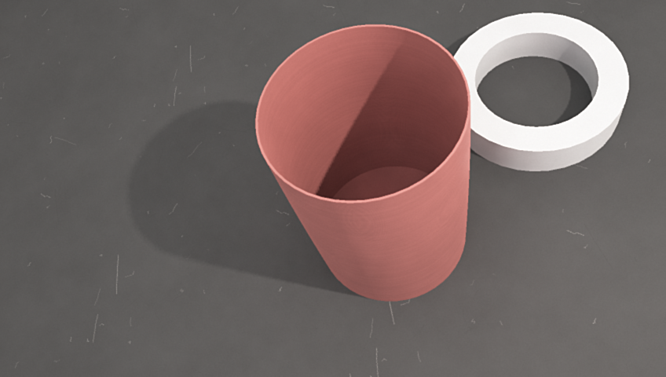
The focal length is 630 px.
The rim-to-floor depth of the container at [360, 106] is 13 cm.
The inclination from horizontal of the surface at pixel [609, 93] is 0°.
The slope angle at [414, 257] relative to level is 89°.
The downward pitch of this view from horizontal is 59°.
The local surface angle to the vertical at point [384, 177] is 90°.
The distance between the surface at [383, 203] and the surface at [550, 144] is 16 cm.
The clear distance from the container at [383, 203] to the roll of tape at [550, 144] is 3 cm.
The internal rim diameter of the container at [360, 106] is 10 cm.
